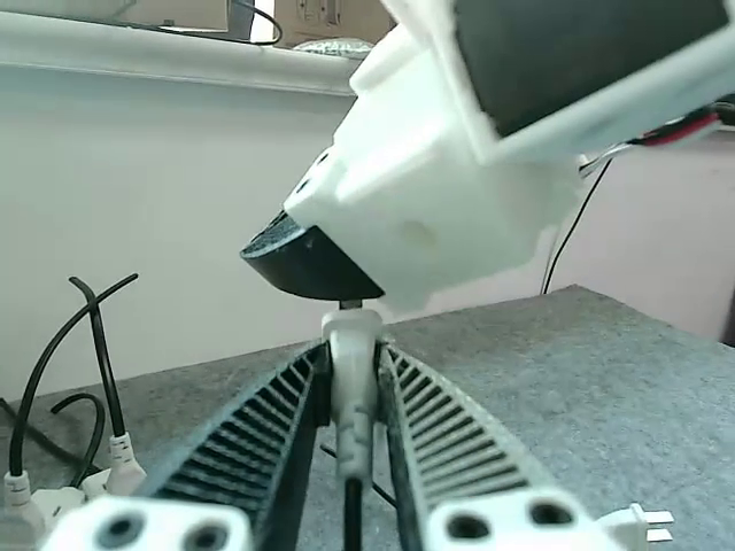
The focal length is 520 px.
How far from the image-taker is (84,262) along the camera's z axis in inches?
15.94

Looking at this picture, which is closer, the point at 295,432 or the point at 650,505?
the point at 295,432

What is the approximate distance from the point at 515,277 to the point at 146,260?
15.94 inches

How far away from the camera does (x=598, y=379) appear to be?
1.697ft

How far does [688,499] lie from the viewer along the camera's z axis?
35.2cm

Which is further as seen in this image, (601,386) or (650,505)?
(601,386)

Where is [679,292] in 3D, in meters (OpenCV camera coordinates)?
(0.460, 0.024, 0.769)

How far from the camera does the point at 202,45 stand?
1.268ft

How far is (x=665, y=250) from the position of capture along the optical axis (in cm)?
72.7

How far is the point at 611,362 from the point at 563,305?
0.170 m

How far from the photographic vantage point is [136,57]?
369 millimetres

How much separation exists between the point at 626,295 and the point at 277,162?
0.518 metres

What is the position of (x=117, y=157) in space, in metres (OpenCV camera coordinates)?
(-0.191, -0.090, 0.399)

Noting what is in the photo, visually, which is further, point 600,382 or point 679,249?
point 679,249

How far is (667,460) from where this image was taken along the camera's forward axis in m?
0.392

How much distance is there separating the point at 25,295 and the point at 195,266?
0.124m

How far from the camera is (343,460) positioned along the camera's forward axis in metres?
0.110

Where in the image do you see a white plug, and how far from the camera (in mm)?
(351,401), 117 mm
